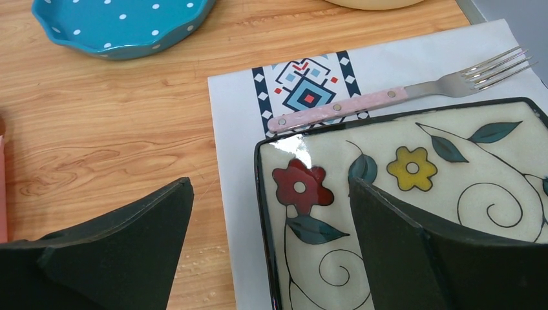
Query: how far away is pixel (470,139) from the camera in this shot
Use a full sentence.
Result: The distance between the lens and pixel (470,139) is 7.8 in.
Query: Pick the nearer of pixel (284,101) and pixel (369,203). Use a full sentence.
Result: Of pixel (369,203) and pixel (284,101), the one nearer the lens is pixel (369,203).
Query: I need to know which of pixel (158,132) and pixel (506,197) is farther from the camera. Use a full sentence.
Result: Comparing how far pixel (158,132) and pixel (506,197) are from the camera, the farther is pixel (158,132).
Query: Give me the depth of pixel (321,274). Use a full sentence.
Result: Seen from the camera, pixel (321,274) lies at a depth of 6.7 in.
